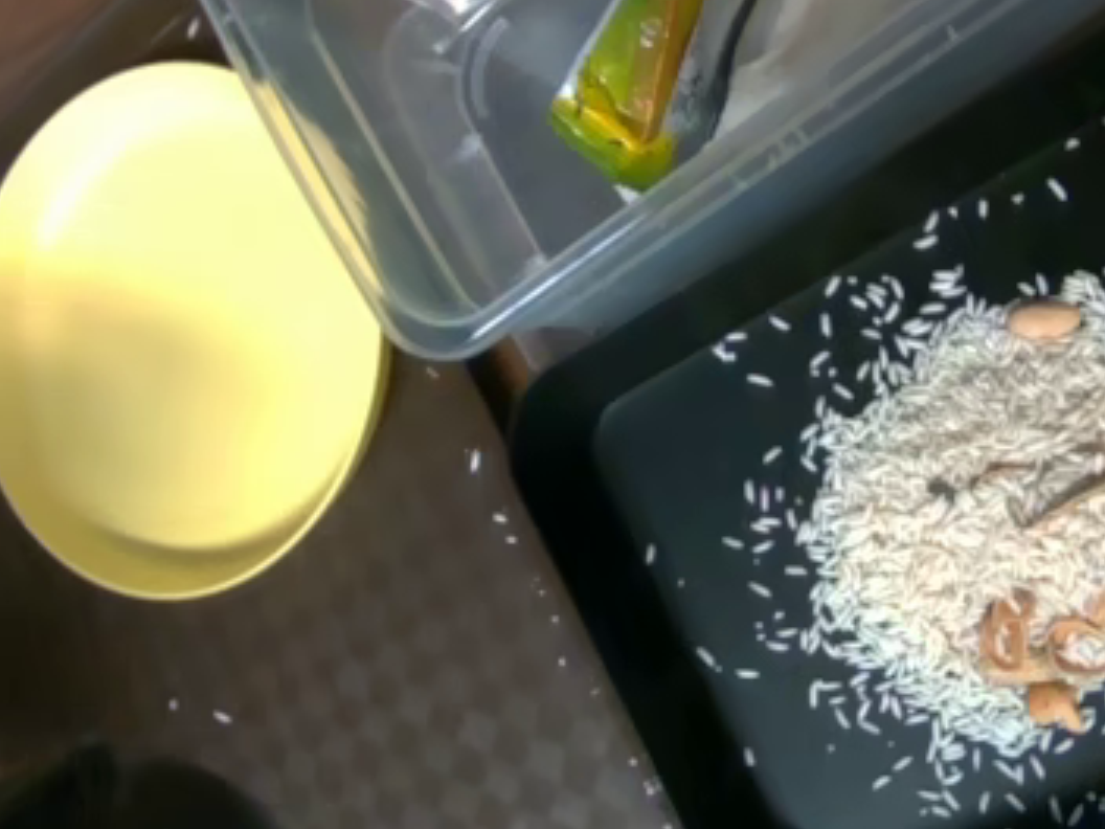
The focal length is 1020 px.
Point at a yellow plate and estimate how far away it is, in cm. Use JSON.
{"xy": [177, 350], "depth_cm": 37.1}
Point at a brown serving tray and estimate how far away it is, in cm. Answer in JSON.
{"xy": [415, 792], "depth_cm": 34.2}
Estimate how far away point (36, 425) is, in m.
0.39
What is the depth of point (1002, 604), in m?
0.27
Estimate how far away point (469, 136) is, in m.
0.32
